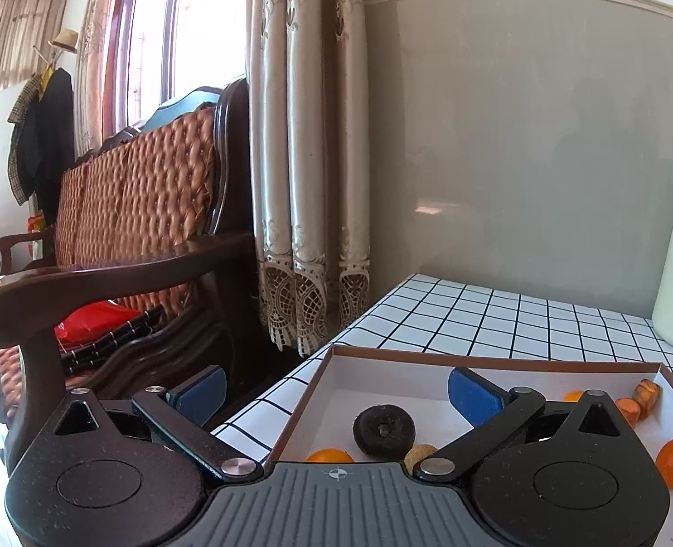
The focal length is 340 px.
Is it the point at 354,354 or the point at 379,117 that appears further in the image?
the point at 379,117

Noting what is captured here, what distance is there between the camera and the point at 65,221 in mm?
1273

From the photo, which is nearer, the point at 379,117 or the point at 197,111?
the point at 379,117

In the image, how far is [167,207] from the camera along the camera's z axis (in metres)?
0.69

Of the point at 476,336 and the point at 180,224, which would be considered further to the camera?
the point at 180,224

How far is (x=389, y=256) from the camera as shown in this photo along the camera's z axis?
2.084 ft

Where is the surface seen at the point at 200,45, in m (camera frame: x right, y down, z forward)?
(-0.503, -0.856, 0.982)

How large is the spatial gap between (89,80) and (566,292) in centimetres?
202.6

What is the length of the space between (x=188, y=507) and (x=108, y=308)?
83.4 cm

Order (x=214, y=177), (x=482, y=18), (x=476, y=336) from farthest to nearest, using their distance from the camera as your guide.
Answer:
(x=214, y=177) → (x=482, y=18) → (x=476, y=336)

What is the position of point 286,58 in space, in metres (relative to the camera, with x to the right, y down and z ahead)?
(-0.083, -0.361, 0.481)

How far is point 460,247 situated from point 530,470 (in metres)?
0.54

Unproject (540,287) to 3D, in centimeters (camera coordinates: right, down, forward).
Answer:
(34.4, 2.1, 49.7)

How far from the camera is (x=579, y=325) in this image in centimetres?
38.0

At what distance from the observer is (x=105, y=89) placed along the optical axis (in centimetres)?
123.7

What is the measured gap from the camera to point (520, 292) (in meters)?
0.52

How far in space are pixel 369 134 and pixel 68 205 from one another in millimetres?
1531

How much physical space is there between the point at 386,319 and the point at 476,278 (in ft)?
0.75

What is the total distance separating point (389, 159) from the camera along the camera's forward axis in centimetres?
58.8

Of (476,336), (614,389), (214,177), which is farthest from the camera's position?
(214,177)

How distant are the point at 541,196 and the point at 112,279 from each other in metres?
0.66

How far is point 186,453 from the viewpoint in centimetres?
6.3

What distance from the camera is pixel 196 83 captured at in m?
1.03
